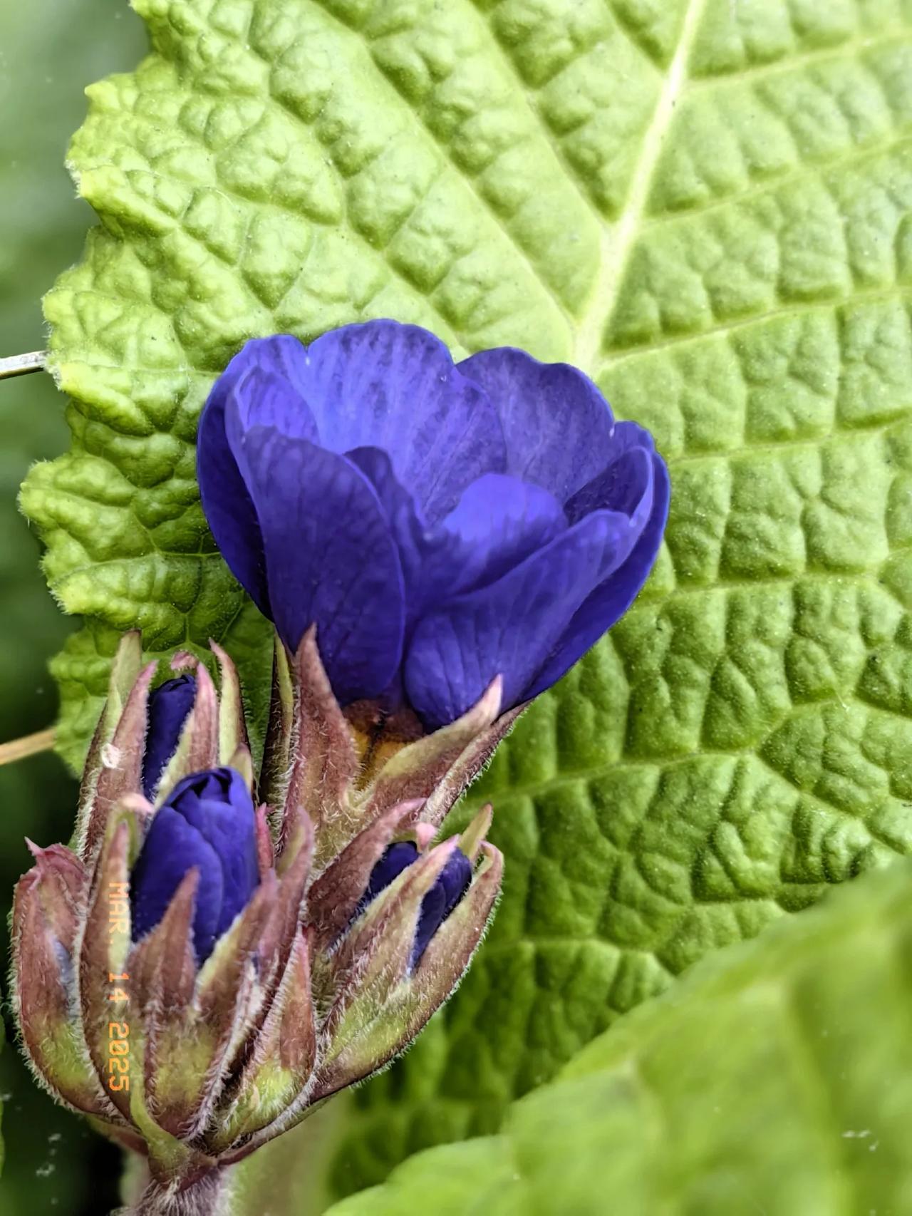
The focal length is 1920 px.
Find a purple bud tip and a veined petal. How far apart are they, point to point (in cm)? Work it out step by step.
Purple bud tip: at (203, 847), depth ≈ 9.2 cm
Veined petal: at (328, 558), depth ≈ 9.7 cm
Difference in the image plane ≈ 1.5 cm
Depth difference = 9.7 − 9.2 = 0.5 cm
Total distance = √(difference in the image plane² + depth difference²) = √(1.5² + 0.5²) = 1.6 cm
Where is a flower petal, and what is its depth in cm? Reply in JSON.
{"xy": [223, 461], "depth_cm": 10.4}
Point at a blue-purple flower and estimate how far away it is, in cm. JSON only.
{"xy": [427, 511], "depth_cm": 10.5}
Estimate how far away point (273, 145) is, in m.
0.116
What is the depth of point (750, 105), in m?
0.122
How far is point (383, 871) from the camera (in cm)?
10.2
